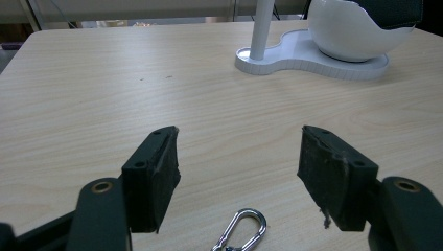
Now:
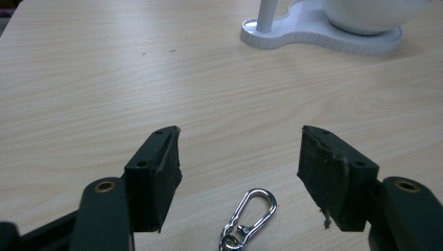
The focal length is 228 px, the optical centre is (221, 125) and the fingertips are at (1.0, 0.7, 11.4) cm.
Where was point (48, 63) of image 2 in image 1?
[49, 88]
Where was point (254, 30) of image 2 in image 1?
[247, 58]
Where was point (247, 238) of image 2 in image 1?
out of view
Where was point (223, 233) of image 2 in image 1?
out of view
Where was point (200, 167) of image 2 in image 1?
[190, 187]
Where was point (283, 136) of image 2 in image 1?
[275, 157]
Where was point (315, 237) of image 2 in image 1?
out of view
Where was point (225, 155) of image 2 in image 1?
[216, 175]
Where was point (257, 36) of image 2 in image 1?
[250, 63]
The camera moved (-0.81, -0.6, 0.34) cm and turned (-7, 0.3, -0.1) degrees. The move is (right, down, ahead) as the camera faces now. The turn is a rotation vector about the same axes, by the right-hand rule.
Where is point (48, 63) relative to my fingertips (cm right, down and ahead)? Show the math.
Match in image 1: (49, 88)
Lens distortion: small
Corrected for the turn = (49, 88) rotated by (7, -0.3, 0.1) degrees = (42, 58)
Parallax in x = 42 - 48 = -6 px, too small to triangulate
Estimated depth ≈ 24.3 cm
Right of the camera ≈ -18.7 cm
Down from the camera ≈ -6.7 cm
From the fingertips = (right, down, depth) - fingertips = (-18.7, -6.7, 24.3) - (1.0, 0.7, 11.4) = (-19.7, -7.4, 12.9) cm
Between the fingers? no
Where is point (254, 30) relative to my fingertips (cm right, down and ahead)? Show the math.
Match in image 1: (247, 58)
Lens distortion: small
Corrected for the turn = (247, 58) rotated by (7, -0.3, 0.1) degrees = (247, 27)
Parallax in x = 247 - 254 = -7 px, too small to triangulate
Estimated depth ≈ 29.6 cm
Right of the camera = (x - centre x) * depth / focal length = (254 - 221) * 29.6 / 228 = 4.3 cm
Down from the camera = (y - centre y) * depth / focal length = (30 - 125) * 29.6 / 228 = -12.3 cm
From the fingertips = (right, down, depth) - fingertips = (4.3, -12.3, 29.6) - (1.0, 0.7, 11.4) = (3.3, -13.0, 18.2) cm
Between the fingers? no
